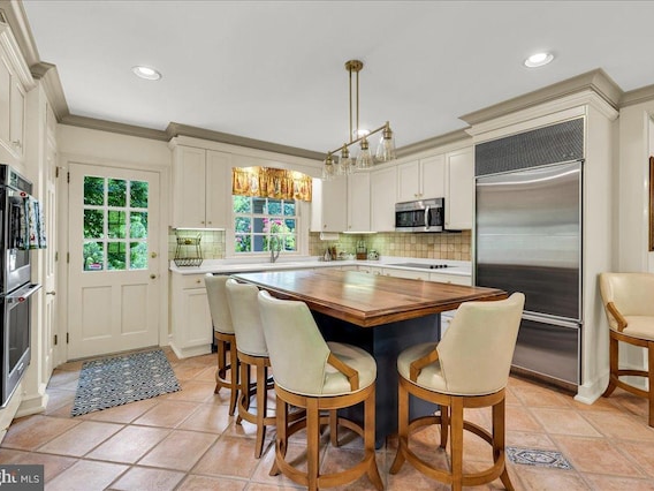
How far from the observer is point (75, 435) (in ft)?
7.08

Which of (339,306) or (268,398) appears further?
(268,398)

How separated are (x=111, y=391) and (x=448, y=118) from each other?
397 cm

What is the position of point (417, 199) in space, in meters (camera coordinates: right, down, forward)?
(1.19, -0.60, 4.34)

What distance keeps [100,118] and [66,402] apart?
2.71 m

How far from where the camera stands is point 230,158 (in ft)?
13.5

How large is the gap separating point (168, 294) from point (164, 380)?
123 centimetres

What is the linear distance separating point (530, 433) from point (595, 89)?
2536mm

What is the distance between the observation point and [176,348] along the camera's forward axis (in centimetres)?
367

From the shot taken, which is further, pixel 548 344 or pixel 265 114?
pixel 265 114

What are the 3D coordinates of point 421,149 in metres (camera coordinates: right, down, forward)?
(1.23, -1.24, 4.29)

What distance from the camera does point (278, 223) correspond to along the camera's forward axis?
16.1ft

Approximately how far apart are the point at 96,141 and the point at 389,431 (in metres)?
3.93

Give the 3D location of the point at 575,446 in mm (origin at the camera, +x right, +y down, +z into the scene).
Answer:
(1521, 1231, 2010)

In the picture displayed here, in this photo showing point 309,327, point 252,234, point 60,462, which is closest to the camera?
point 309,327

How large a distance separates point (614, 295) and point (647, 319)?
0.26m

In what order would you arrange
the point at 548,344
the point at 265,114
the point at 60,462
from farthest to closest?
the point at 265,114
the point at 548,344
the point at 60,462

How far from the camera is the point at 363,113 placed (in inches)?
126

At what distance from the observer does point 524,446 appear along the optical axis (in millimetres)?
2017

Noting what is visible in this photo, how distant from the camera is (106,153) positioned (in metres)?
3.63

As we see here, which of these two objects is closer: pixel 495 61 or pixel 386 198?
pixel 495 61

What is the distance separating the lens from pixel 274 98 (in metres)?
2.95

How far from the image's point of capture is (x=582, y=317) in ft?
8.49
